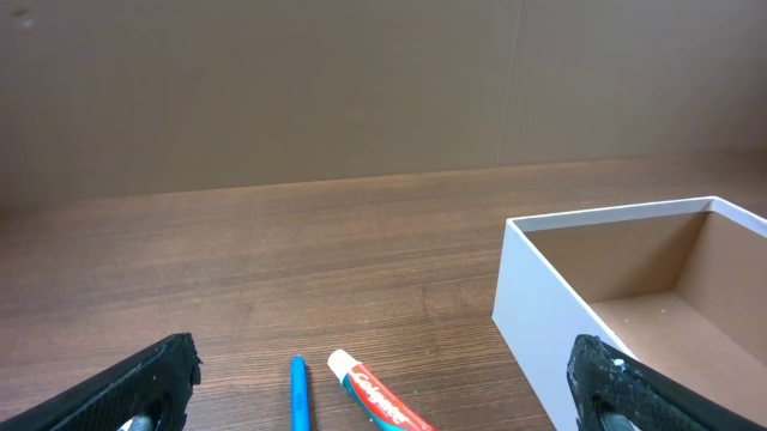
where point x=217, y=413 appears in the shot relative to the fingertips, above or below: below
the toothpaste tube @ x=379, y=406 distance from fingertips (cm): 18.3
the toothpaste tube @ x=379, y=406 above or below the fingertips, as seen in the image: below
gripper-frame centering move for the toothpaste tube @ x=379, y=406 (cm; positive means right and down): -0.2, 15.2
